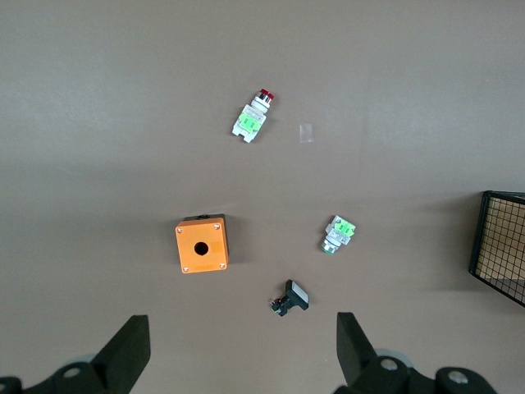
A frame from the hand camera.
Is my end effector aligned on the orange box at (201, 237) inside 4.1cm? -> no
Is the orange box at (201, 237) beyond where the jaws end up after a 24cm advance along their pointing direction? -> yes
